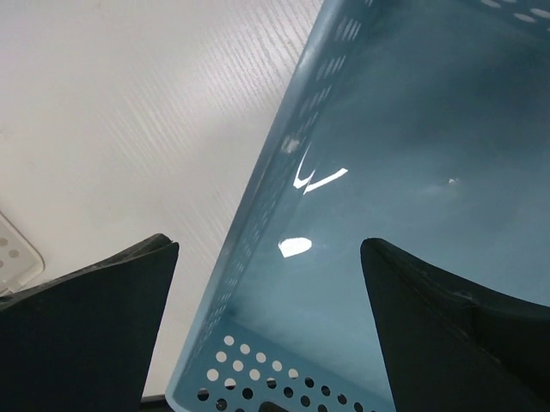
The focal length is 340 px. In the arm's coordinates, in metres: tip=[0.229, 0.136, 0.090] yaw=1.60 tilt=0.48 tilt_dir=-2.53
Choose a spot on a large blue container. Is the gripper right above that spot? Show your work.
Large blue container: pixel (409, 136)
Spot straight below the gripper: (303, 177)
Error right in the image ~ 0.060 m
Error up in the image ~ 0.031 m
Image right, in the arm's axes = (cos(yaw), sin(yaw)) = (cos(1.60), sin(1.60)) = (-0.029, 1.000)
Image up, in the arm's axes = (-sin(yaw), cos(yaw)) = (-1.000, -0.029)
Move = error right * image right + error up * image up = 0.060 * (-0.029, 1.000) + 0.031 * (-1.000, -0.029) = (-0.033, 0.059) m
Target = tip + move = (0.229, 0.136) + (-0.033, 0.059) = (0.196, 0.195) m
Distance to move = sqrt((-0.033)**2 + 0.059**2) = 0.068 m
Lined up (within 0.02 m)? 0.068 >= 0.02, so no
